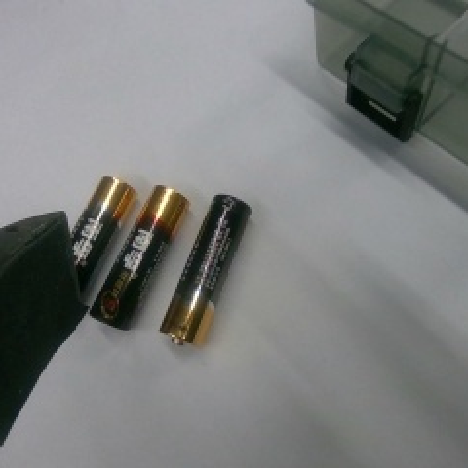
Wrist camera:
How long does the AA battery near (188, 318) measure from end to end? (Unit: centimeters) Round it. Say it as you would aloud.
Five centimetres.
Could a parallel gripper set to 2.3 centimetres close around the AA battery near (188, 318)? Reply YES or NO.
YES.
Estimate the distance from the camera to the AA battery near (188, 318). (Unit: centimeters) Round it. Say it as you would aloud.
Thirteen centimetres.
